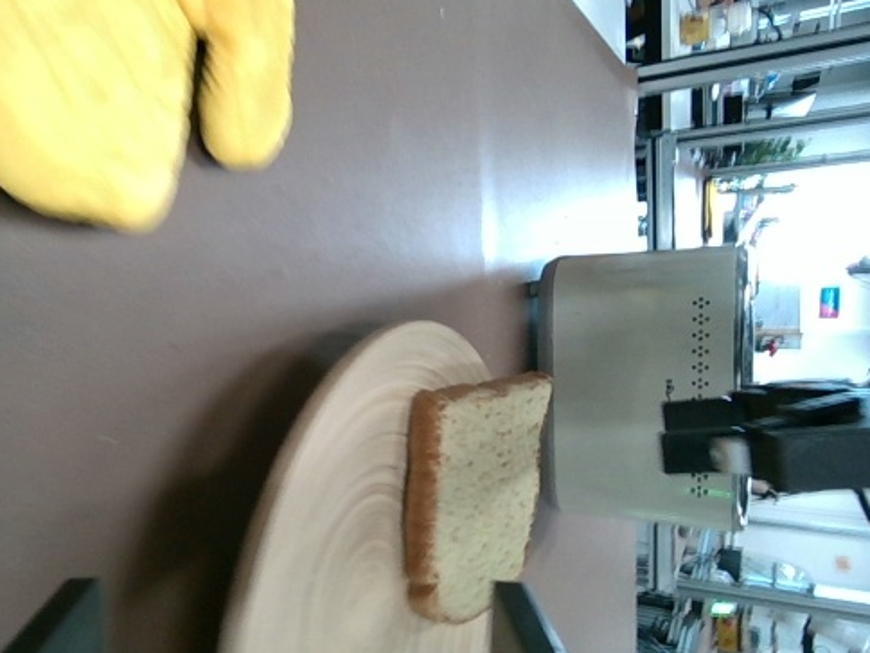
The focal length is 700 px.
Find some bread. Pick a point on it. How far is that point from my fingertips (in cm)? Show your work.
Where the fingertips would meet: at (296, 625), depth ≈ 16.4 cm
Bread: at (475, 434), depth ≈ 34.5 cm
Ahead = object depth - fingertip depth = 34.5 - 16.4 = 18.1 cm
Right of the fingertips ≈ 7.7 cm
Down from the fingertips ≈ -2.7 cm
Total distance = √(ahead² + right² + down²) = √(18.1² + 7.7² + (-2.7)²) = 19.9 cm
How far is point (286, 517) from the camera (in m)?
0.242
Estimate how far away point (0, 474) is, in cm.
19.1
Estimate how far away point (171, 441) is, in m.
0.247
